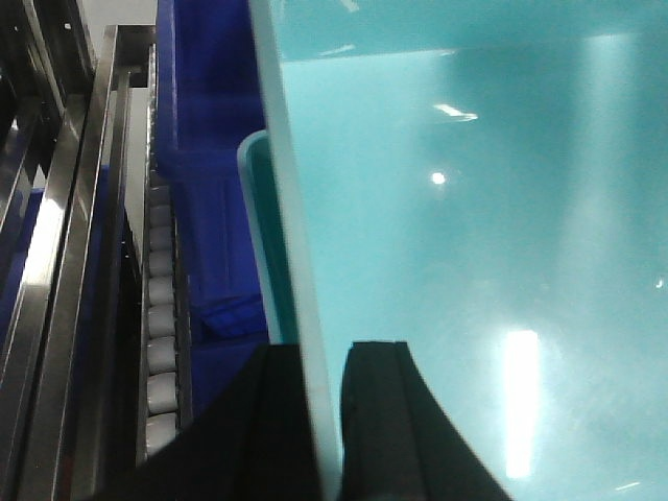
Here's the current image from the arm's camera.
what is distance of the roller rails at pixel 162,344 to the camera
Measure in centimeters. -> 48 centimetres
Quick check: how far is pixel 225,230 from the roller rails at pixel 162,344 in centimeters? -> 12 centimetres
Is it the case that pixel 225,230 lies farther from the camera than pixel 646,391? Answer yes or no. -> Yes
Depth estimate for pixel 159,285, please. Measure in centimeters. -> 52 centimetres
How far is pixel 398,308 from where the picture was taken in centimeters? -> 20 centimetres
